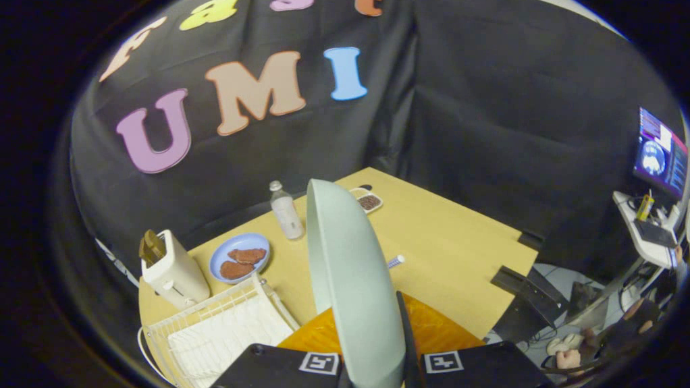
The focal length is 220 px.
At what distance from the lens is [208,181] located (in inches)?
30.53

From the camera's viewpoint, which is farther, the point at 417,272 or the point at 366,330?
the point at 417,272

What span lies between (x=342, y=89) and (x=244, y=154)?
52.3 centimetres

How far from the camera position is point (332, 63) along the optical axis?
31.92 inches

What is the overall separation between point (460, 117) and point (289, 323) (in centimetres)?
115.5

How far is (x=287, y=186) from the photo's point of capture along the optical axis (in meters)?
0.977

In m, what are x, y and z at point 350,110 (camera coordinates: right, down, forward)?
(0.010, -0.442, 0.954)

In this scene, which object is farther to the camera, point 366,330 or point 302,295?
point 302,295

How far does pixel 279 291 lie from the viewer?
467 mm

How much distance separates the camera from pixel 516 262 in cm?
38.6

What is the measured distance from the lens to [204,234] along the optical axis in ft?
2.762

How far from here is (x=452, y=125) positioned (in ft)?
3.246

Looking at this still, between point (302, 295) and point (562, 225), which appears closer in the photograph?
point (302, 295)

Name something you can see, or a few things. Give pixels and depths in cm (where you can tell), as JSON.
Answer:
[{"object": "black chair", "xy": [534, 295]}, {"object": "white wire dish rack", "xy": [216, 328]}, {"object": "wooden table", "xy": [458, 241], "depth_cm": 51.0}, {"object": "orange basket", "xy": [433, 326]}, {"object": "pale green plate", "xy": [352, 282]}, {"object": "monitor", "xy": [659, 152]}]

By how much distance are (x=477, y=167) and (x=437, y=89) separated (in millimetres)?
514

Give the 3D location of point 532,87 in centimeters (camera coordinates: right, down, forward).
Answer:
(74.6, -55.6, 56.6)

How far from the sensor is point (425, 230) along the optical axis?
23.00 inches

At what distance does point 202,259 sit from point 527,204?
1.411 metres
